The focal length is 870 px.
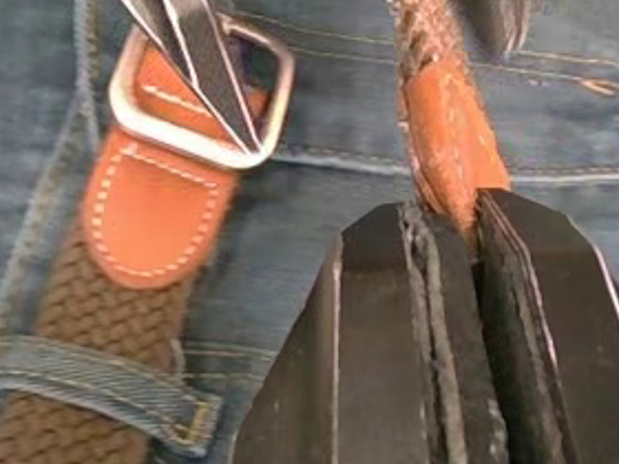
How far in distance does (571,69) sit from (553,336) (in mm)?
201

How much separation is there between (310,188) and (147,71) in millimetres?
49

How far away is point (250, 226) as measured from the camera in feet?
0.70

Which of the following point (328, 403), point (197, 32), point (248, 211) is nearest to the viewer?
point (328, 403)

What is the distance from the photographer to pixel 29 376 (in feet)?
0.60

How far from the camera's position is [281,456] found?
0.06 metres

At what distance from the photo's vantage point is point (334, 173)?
222mm

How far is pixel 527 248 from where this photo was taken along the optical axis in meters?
0.07

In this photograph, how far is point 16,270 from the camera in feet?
0.68

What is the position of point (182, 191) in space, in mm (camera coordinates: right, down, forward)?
(-29, -10, 204)

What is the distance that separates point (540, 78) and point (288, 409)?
203 mm

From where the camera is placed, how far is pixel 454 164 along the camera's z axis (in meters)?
0.09

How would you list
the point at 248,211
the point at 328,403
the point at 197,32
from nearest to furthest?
the point at 328,403
the point at 197,32
the point at 248,211

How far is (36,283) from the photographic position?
20.4cm

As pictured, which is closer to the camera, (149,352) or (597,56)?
(149,352)

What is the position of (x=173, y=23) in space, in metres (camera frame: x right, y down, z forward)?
(-0.026, -0.040, 0.166)

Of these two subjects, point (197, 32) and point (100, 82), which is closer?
point (197, 32)

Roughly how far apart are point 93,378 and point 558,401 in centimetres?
13.7

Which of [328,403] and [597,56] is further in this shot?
[597,56]

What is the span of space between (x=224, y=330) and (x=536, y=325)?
141 millimetres

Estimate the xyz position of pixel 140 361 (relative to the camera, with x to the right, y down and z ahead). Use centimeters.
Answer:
(-3.5, 2.7, 19.0)

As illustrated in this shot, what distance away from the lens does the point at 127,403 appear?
183mm
